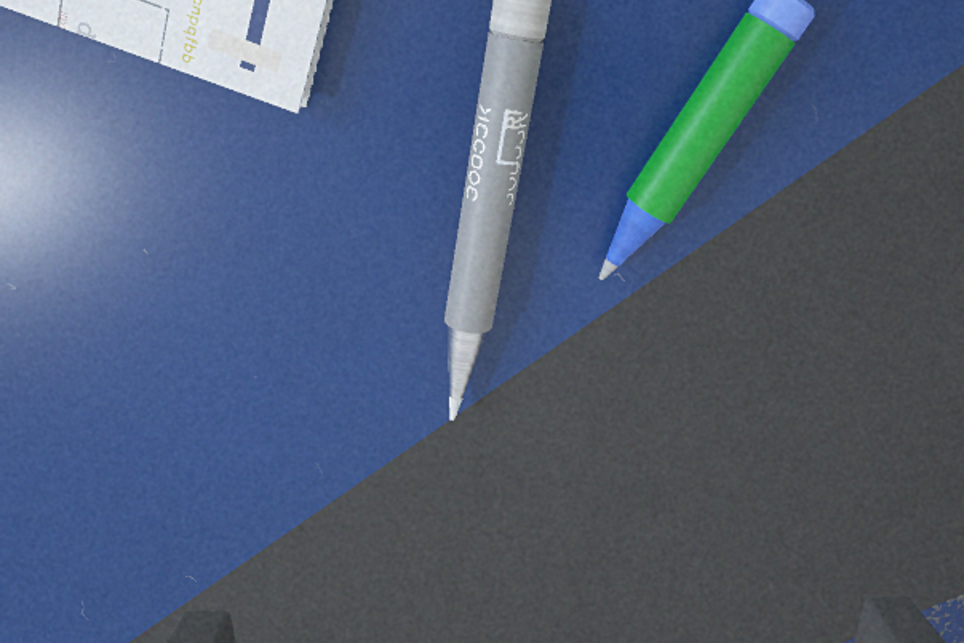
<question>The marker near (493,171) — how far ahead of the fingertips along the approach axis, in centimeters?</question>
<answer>11.7 centimeters</answer>
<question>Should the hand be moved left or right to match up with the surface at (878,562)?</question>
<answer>right</answer>
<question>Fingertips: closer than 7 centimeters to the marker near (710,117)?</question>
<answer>no</answer>
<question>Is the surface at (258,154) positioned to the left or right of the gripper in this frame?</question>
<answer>left</answer>
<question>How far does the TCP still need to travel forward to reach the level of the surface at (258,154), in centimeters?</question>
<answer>13.5 centimeters</answer>
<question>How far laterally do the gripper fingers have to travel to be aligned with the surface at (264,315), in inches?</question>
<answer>left by 2.9 inches</answer>
